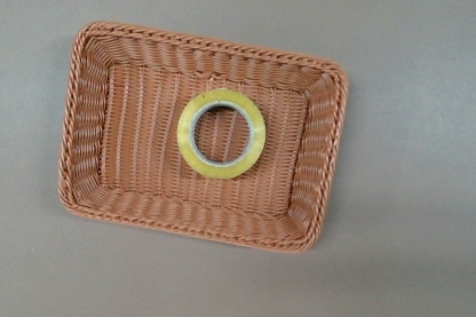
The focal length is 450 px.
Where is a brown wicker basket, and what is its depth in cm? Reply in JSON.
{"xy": [136, 74], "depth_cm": 60.4}
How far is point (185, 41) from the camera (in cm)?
54.0
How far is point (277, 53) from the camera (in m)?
0.538
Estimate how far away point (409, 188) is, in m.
0.619
